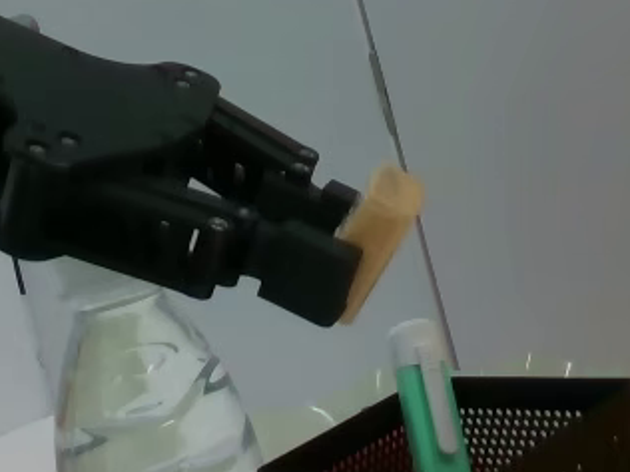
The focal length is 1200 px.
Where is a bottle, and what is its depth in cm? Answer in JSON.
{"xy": [158, 459], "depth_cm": 33.4}
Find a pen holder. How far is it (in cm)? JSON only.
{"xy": [567, 465], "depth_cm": 28.2}
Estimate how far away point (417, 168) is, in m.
0.666
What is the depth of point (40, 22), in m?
0.888
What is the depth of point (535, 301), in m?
0.628
